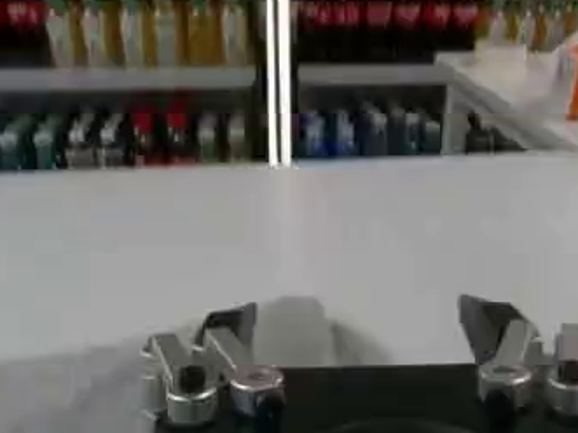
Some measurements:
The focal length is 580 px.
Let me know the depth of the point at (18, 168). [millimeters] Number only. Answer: 1368
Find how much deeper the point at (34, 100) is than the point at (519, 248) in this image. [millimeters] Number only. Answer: 1058
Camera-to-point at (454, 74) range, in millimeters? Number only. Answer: 1062
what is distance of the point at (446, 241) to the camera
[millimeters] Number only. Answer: 463
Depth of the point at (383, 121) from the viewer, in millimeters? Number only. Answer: 1379
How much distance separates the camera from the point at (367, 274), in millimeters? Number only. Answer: 422
